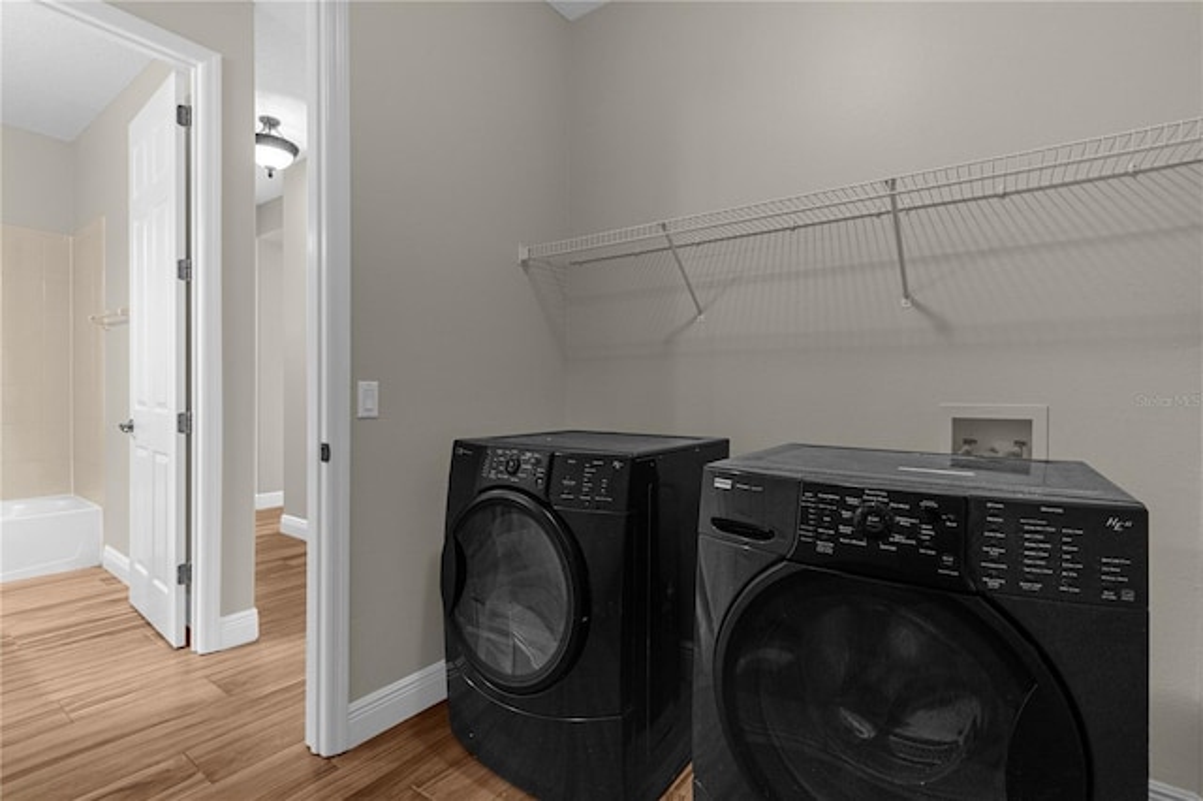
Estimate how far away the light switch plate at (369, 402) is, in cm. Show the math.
Endpoints: (367, 380), (367, 419)
Real span ~ 11.7 cm
Span in pixels = 419 - 380 = 39 px
Focal length ~ 570 px
Depth = focal length * real span / span in pixels = 570 * 11.7 / 39 = 171.0 cm
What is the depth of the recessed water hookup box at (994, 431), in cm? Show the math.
Endpoints: (946, 432), (1048, 432)
Real span ~ 28.1 cm
Span in pixels = 1048 - 946 = 102 px
Depth = focal length * real span / span in pixels = 570 * 28.1 / 102 = 157.0 cm
